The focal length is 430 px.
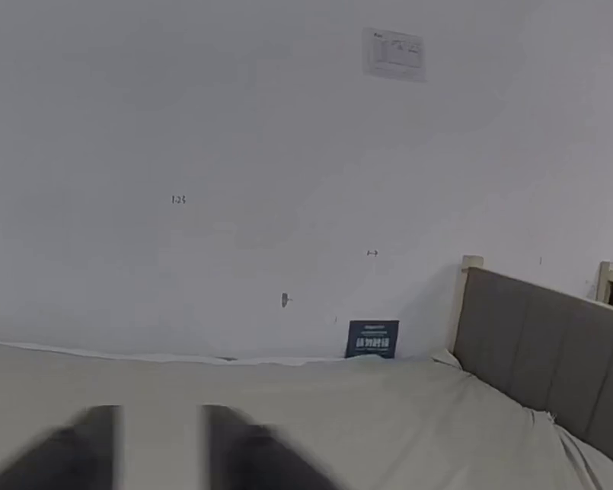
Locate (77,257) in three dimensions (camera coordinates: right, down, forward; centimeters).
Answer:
(-67.5, 4.2, 115.8)

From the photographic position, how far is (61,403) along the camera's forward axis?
30.81 inches

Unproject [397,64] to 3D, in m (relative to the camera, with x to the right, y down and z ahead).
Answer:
(0.332, -0.579, 1.363)

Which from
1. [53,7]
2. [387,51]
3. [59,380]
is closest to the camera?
[59,380]

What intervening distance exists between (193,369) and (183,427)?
316 mm

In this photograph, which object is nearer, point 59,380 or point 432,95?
point 59,380

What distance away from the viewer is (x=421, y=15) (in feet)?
4.502

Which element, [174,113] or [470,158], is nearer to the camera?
[174,113]

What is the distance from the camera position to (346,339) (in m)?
1.409

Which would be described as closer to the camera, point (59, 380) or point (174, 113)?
point (59, 380)

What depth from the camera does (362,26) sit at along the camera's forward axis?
4.330ft

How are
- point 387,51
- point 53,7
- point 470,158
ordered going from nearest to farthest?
1. point 53,7
2. point 387,51
3. point 470,158

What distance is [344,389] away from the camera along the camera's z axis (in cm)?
110.4

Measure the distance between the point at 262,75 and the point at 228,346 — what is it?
0.837 m

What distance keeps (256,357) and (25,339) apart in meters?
0.745

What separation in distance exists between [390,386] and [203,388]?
50.2 centimetres

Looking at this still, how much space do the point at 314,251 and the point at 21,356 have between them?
2.991 feet

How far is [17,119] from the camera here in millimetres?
1063

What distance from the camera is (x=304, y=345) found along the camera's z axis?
137.3cm

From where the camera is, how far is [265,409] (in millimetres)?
946

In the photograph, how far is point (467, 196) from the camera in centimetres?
147.1

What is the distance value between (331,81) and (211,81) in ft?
1.235

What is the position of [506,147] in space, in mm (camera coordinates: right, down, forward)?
(750, -333, 1499)
